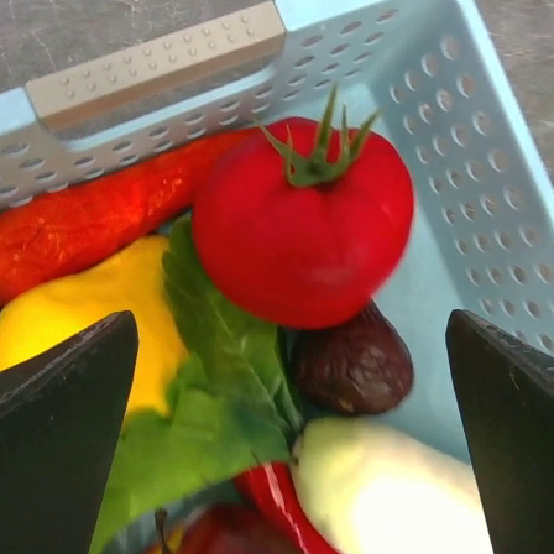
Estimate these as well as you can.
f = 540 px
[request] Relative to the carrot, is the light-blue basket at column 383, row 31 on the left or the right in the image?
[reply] right
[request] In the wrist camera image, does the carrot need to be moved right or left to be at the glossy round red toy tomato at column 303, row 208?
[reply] right
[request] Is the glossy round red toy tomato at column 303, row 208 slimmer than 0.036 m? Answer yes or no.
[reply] No.
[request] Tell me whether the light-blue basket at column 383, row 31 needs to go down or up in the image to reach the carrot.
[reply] down
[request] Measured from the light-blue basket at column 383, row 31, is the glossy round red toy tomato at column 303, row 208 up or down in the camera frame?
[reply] down
